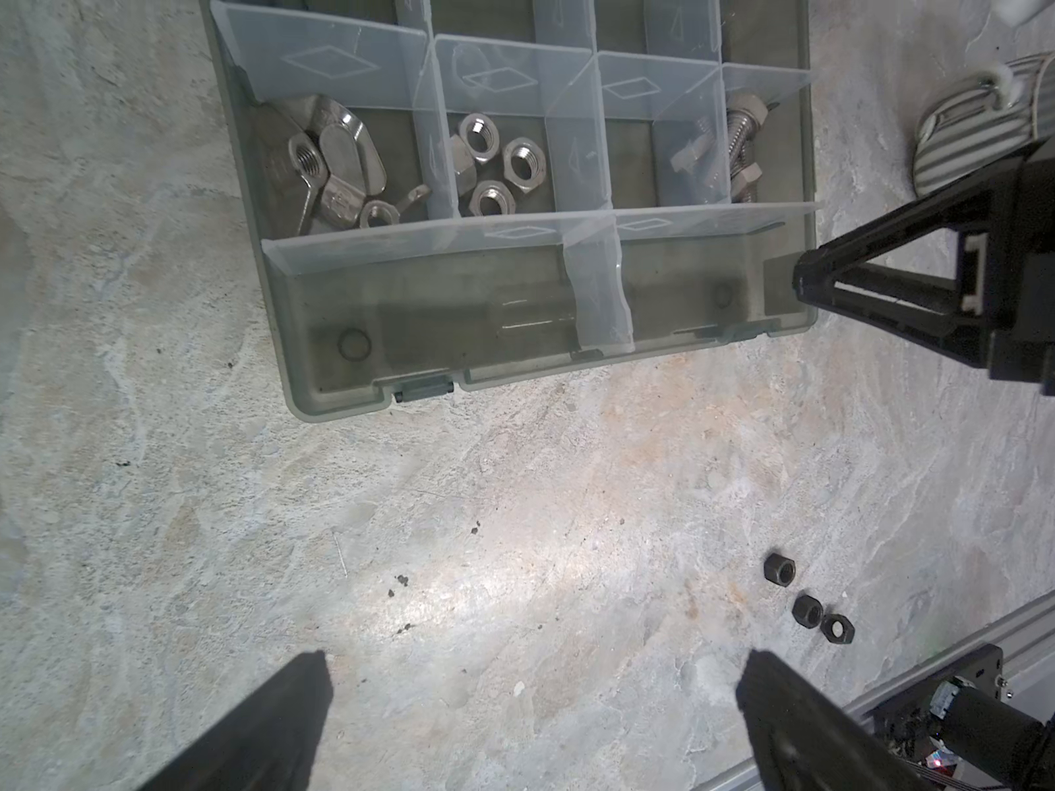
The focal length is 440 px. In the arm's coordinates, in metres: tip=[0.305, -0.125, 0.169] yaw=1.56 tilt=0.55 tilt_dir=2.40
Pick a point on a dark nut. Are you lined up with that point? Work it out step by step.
Dark nut: at (805, 611)
Spot straight below the gripper: (419, 500)
Offset right in the picture ≈ 0.306 m
Offset up in the picture ≈ -0.112 m
Picture right, in the arm's axes = (cos(yaw), sin(yaw)) = (cos(1.56), sin(1.56)) = (0.011, 1.000)
Picture up, in the arm's axes = (-sin(yaw), cos(yaw)) = (-1.000, 0.011)
Move = offset right · picture right + offset up · picture up = 0.306 · (0.011, 1.000) + (-0.112) · (-1.000, 0.011) = (0.115, 0.305) m
Goal = tip + move = (0.305, -0.125) + (0.115, 0.305) = (0.420, 0.180) m
Distance to move = √(0.115² + 0.305²) = 0.326 m
Lined up (within 0.02 m)? 0.326 ≥ 0.02, so no
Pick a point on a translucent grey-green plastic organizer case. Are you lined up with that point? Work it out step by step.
Translucent grey-green plastic organizer case: at (572, 267)
Spot straight below the gripper: (419, 500)
Offset right in the picture ≈ 0.084 m
Offset up in the picture ≈ 0.121 m
Picture right, in the arm's axes = (cos(yaw), sin(yaw)) = (cos(1.56), sin(1.56)) = (0.011, 1.000)
Picture up, in the arm's axes = (-sin(yaw), cos(yaw)) = (-1.000, 0.011)
Move = offset right · picture right + offset up · picture up = 0.084 · (0.011, 1.000) + 0.121 · (-1.000, 0.011) = (-0.120, 0.085) m
Goal = tip + move = (0.305, -0.125) + (-0.120, 0.085) = (0.185, -0.040) m
Distance to move = √((-0.120)² + 0.085²) = 0.147 m
Lined up (within 0.02 m)? 0.147 ≥ 0.02, so no
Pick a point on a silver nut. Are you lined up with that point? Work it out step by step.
Silver nut: at (524, 155)
Spot straight below the gripper: (419, 500)
Offset right in the picture ≈ 0.057 m
Offset up in the picture ≈ 0.176 m
Picture right, in the arm's axes = (cos(yaw), sin(yaw)) = (cos(1.56), sin(1.56)) = (0.011, 1.000)
Picture up, in the arm's axes = (-sin(yaw), cos(yaw)) = (-1.000, 0.011)
Move = offset right · picture right + offset up · picture up = 0.057 · (0.011, 1.000) + 0.176 · (-1.000, 0.011) = (-0.175, 0.059) m
Goal = tip + move = (0.305, -0.125) + (-0.175, 0.059) = (0.130, -0.066) m
Distance to move = √((-0.175)² + 0.059²) = 0.185 m
Lined up (within 0.02 m)? 0.185 ≥ 0.02, so no
